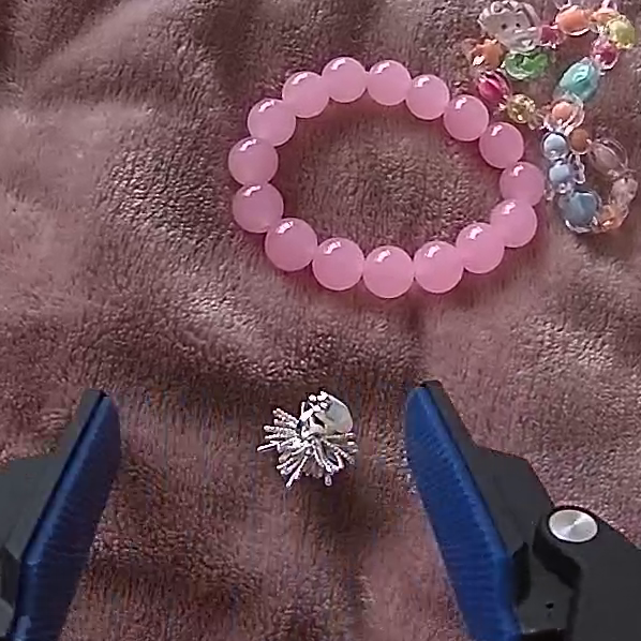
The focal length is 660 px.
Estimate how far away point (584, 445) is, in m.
0.135
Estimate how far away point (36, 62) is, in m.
0.168
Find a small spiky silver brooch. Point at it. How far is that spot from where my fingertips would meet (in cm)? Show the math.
Where the fingertips would meet: at (255, 407), depth ≈ 13.1 cm
Small spiky silver brooch: at (311, 442), depth ≈ 13.5 cm
Forward = object depth - fingertip depth = 13.5 - 13.1 = 0.4 cm
Right of the fingertips ≈ 1.2 cm
Down from the fingertips ≈ 0.9 cm
Straight-line distance = √(forward² + right² + down²) = √(0.4² + 1.2² + 0.9²) = 1.6 cm
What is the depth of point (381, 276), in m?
0.150
